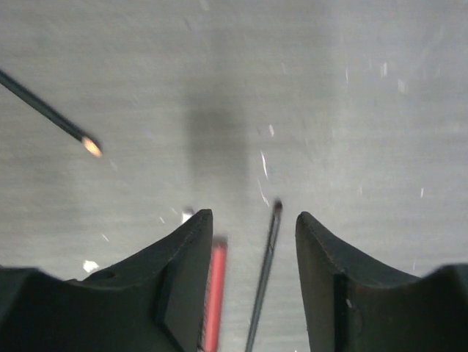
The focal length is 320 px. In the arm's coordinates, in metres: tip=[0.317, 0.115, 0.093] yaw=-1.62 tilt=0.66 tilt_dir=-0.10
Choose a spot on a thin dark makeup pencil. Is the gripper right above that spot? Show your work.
Thin dark makeup pencil: pixel (10, 84)
Going straight down, the gripper lands at: (249, 180)
Error right in the image ≈ -0.154 m
Error up in the image ≈ 0.066 m
Image right, in the arm's axes = (cos(yaw), sin(yaw)) = (cos(-1.62), sin(-1.62)) = (-0.049, -0.999)
Image up, in the arm's axes = (-sin(yaw), cos(yaw)) = (0.999, -0.049)
Move = error right × image right + error up × image up = -0.154 × (-0.049, -0.999) + 0.066 × (0.999, -0.049) = (0.073, 0.151) m
Target = tip + move = (0.317, 0.115) + (0.073, 0.151) = (0.390, 0.266) m
Length of the move = √(0.073² + 0.151²) = 0.168 m
Lined up (within 0.02 m)? 0.168 ≥ 0.02, so no
